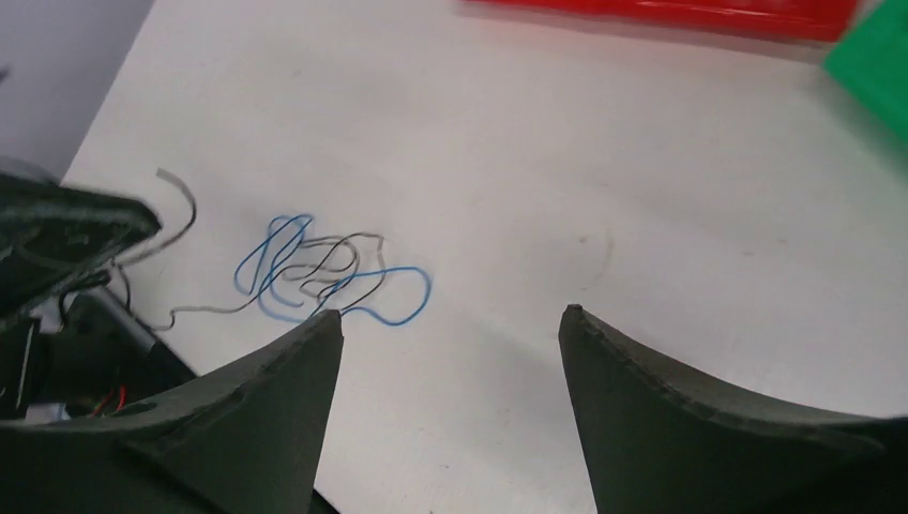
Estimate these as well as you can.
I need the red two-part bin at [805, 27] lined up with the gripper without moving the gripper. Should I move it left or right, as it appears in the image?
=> left
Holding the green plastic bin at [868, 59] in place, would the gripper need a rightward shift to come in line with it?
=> yes
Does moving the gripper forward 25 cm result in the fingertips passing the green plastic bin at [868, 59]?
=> yes
